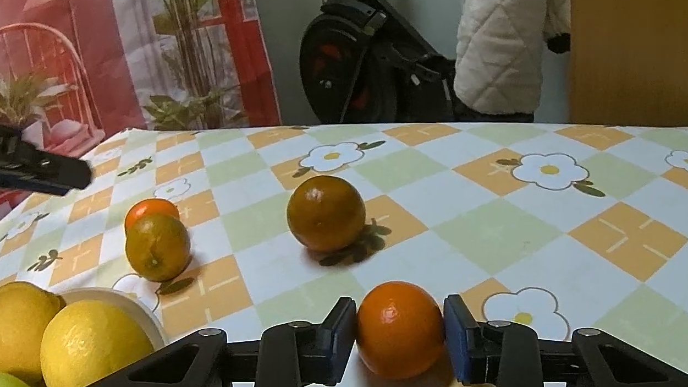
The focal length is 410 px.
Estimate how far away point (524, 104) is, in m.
0.710
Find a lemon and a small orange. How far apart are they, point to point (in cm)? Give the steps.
Lemon: at (89, 340), depth ≈ 11.8 cm
Small orange: at (398, 318), depth ≈ 12.9 cm
Difference in the image plane ≈ 12.0 cm
Depth difference = 12.9 − 11.8 = 1.1 cm
Distance = √(difference in the image plane² + depth difference²) = √(12.0² + 1.1²) = 12.1 cm
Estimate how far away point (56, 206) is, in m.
0.354
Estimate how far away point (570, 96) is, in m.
0.509
